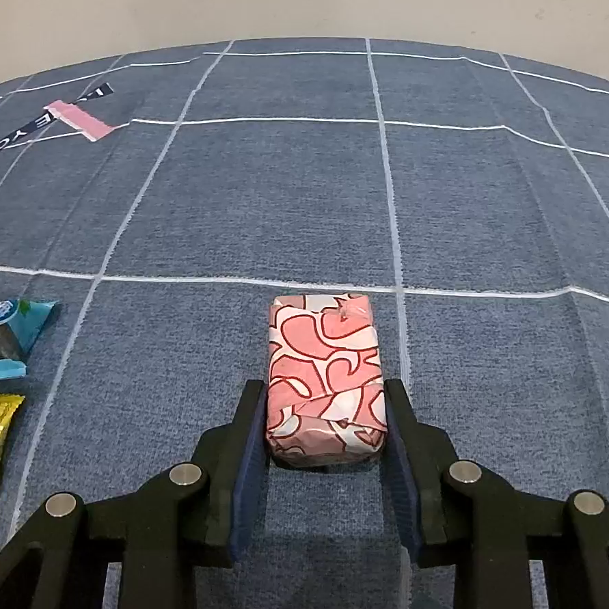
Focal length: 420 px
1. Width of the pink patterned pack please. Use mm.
Roughly 30 millimeters.
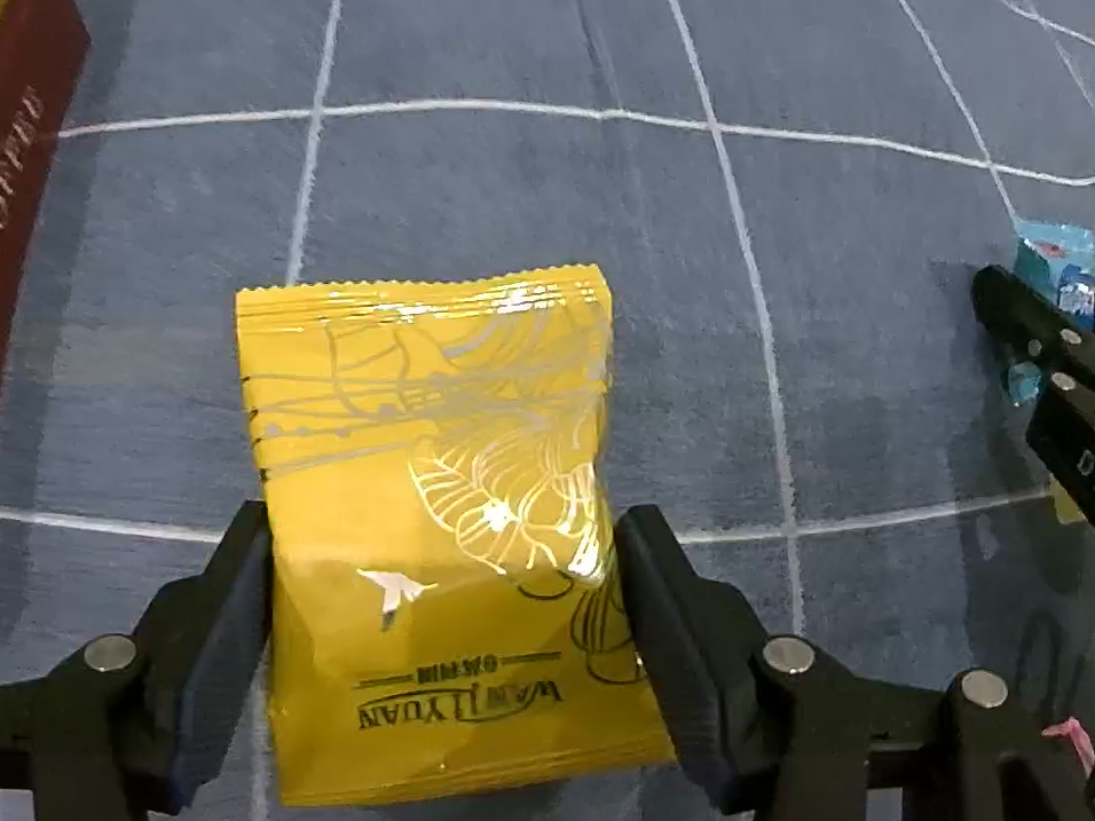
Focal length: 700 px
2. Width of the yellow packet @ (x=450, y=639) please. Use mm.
Roughly 53 millimeters.
